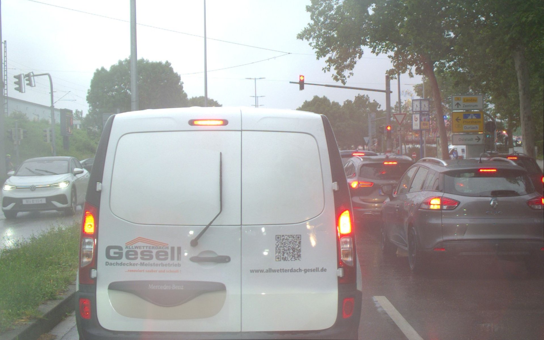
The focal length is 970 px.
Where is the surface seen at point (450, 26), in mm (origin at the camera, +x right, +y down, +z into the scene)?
(8185, -6291, 44014)

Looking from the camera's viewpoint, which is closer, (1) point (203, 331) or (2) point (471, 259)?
(1) point (203, 331)

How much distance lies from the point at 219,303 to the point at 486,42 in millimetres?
28988

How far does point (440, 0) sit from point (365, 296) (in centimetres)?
3050

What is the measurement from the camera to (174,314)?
556 cm

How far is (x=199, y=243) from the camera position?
18.4 feet

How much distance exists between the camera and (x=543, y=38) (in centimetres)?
3276

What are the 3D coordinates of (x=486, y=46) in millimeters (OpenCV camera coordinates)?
(7387, -4077, 33087)

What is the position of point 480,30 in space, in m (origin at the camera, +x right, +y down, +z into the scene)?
(7.08, -4.56, 32.75)

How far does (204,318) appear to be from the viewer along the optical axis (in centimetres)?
551

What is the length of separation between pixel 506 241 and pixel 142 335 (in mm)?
6747

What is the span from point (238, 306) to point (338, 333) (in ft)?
1.96

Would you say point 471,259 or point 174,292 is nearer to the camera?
point 174,292

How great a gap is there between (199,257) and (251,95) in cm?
98

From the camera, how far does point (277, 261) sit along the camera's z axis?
5572mm

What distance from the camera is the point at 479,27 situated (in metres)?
32.9

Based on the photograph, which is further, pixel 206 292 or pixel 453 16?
pixel 453 16

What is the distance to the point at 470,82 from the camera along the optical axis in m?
43.5

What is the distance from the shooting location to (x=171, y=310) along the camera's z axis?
18.4 feet

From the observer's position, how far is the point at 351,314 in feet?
18.5

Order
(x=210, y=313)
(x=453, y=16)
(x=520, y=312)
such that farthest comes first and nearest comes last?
(x=453, y=16), (x=520, y=312), (x=210, y=313)

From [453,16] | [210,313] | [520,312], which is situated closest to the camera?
[210,313]

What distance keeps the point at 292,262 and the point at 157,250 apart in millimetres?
781
